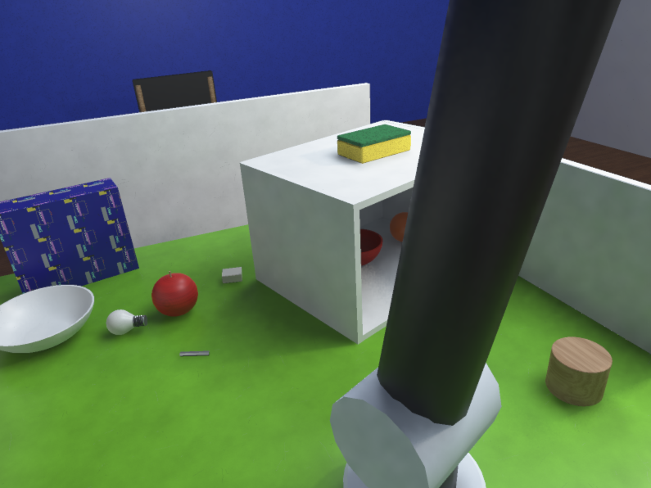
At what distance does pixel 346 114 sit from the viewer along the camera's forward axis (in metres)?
1.334

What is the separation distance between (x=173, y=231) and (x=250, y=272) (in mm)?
486

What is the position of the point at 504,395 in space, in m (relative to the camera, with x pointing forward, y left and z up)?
(0.590, -0.214, -0.182)

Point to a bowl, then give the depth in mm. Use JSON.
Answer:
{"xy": [42, 318], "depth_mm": 783}

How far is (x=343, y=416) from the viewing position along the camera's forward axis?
1.320 ft

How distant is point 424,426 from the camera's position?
1.185 feet

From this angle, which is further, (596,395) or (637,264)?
(637,264)

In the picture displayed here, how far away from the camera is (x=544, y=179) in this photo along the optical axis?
0.261 m

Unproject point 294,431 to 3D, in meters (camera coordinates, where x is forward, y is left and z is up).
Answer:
(0.560, 0.035, -0.214)

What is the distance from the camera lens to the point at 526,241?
28.7cm

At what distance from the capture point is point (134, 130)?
115.3 centimetres

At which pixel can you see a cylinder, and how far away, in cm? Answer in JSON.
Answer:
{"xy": [578, 371], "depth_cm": 55.0}

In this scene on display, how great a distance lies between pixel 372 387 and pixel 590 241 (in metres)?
0.453

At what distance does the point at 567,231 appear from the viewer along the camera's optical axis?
2.325 feet

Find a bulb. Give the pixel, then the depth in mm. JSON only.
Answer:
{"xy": [124, 322], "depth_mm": 724}

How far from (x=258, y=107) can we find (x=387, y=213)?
1.508 feet

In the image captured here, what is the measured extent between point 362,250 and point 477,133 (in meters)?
0.660

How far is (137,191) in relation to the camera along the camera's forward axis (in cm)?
121.2

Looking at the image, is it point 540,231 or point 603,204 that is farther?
point 540,231

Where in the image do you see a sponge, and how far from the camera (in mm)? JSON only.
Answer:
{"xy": [373, 143], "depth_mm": 726}
